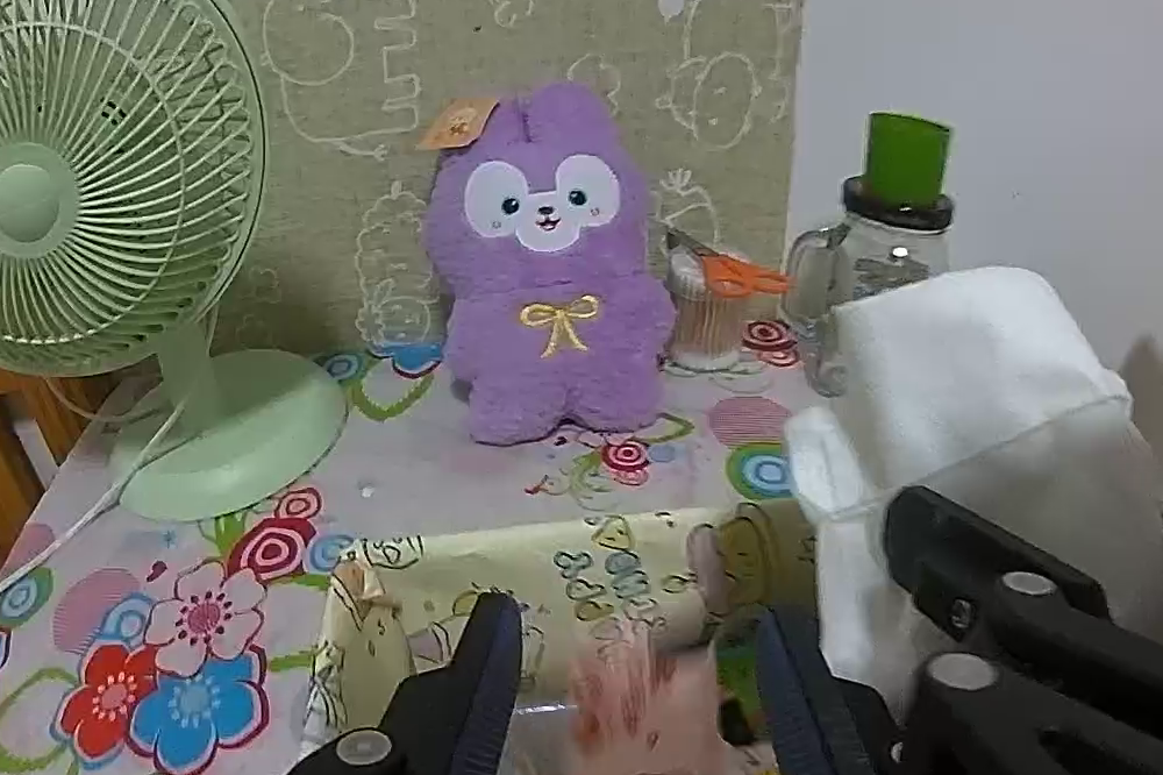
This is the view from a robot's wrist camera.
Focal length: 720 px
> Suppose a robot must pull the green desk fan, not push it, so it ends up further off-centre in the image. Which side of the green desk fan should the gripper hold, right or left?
left
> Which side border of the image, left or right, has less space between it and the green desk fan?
left
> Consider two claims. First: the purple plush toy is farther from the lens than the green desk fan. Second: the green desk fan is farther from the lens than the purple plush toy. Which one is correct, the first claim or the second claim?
the first claim
